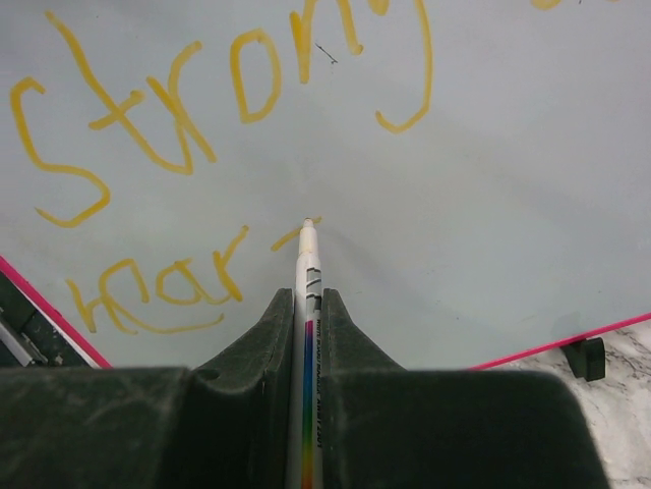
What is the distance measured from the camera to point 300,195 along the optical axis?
0.189m

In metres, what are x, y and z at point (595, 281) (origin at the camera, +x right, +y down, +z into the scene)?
(0.167, 0.022, 0.247)

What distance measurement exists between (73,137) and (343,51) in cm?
11.5

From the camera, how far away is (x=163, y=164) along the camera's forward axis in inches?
6.82

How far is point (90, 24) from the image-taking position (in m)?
0.141

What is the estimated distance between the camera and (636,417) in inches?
10.65

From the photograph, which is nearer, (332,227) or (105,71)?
(105,71)

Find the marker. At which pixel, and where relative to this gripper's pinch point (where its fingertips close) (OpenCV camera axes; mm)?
(307, 267), offset (-2, -12, 2)

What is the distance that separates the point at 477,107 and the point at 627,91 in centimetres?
7.2

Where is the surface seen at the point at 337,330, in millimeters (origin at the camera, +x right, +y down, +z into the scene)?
(2, 22, 104)

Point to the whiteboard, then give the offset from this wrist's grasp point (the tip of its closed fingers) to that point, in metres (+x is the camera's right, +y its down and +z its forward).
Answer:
(509,204), offset (0.100, -0.042, 0.058)

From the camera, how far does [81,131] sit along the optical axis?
162mm

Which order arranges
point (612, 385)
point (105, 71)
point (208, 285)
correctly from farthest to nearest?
point (612, 385), point (208, 285), point (105, 71)

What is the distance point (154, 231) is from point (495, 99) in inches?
6.63

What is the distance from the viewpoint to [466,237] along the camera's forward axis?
21.5 cm

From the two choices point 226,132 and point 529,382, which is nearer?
point 529,382

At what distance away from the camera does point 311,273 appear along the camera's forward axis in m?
0.149

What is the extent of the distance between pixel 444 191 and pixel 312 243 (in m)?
0.076

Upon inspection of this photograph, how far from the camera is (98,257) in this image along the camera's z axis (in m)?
0.195
